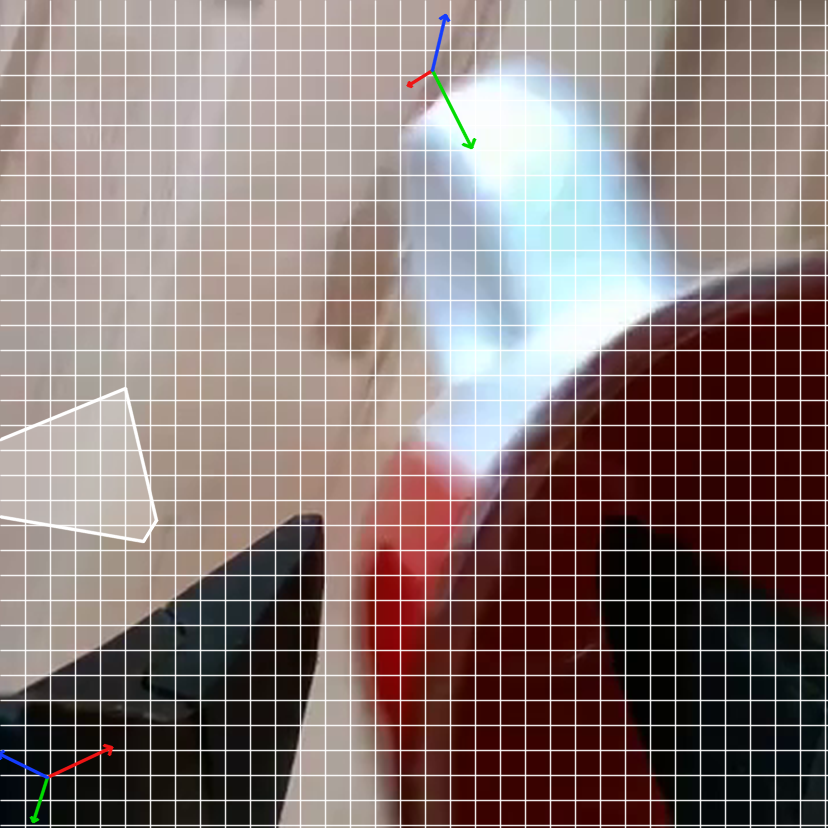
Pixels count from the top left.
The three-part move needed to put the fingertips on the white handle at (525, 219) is 0.003 m to the right, 0.049 m up and 0.017 m back.
